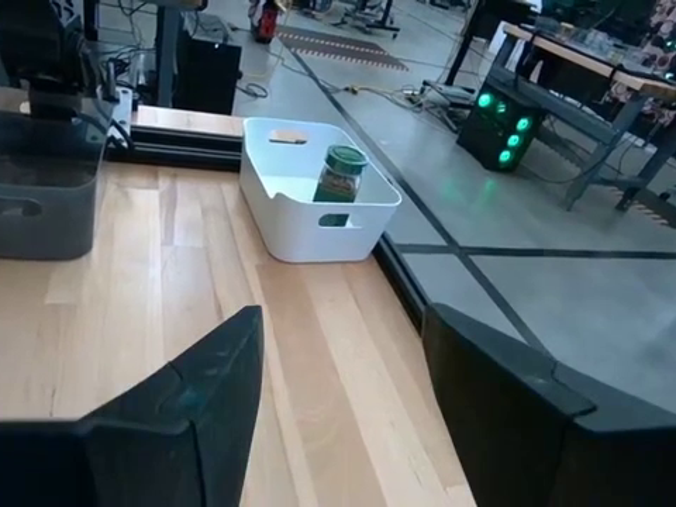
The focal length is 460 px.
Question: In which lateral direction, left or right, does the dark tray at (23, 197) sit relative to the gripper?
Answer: left

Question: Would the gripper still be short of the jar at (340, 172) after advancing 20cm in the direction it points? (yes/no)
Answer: Yes

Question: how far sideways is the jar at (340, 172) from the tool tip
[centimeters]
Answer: right 3.4

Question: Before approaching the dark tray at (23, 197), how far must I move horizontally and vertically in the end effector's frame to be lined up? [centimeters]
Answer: left 22.6; down 2.8

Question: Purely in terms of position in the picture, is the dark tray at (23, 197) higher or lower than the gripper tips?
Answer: Higher

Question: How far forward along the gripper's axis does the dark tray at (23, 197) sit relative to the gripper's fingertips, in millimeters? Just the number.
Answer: 259

